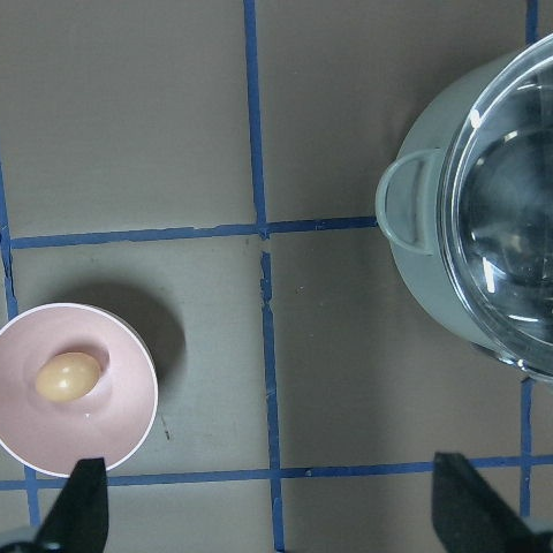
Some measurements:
Compare the depth of the egg and the pot. Which is farther? Reply in plain English.
Of the pair the egg and the pot, the one farther out is the egg.
Estimate the real-world distance between the pot near column 422, row 264 and the egg near column 68, row 376. Reply in plain English.
Between the pot and the egg, the distance is 30.9 cm.
What would you say the width of the egg is? Reply in plain English.
For the egg, the width is 5.7 cm.
